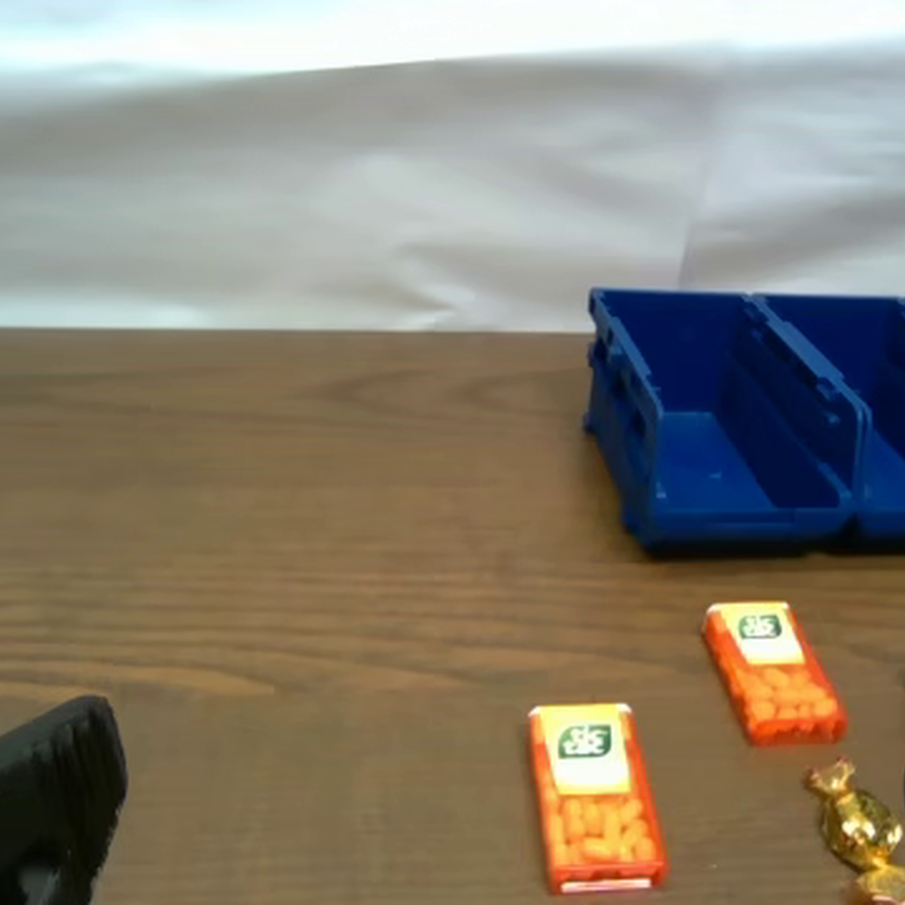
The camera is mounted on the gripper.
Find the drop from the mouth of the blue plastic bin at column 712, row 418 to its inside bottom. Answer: About 0.079 m.
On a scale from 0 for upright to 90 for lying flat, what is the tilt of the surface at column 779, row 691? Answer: About 85 deg.
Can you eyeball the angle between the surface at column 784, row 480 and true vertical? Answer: About 3 deg.
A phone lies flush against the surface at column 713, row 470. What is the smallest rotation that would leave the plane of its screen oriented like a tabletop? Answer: About 1 deg.
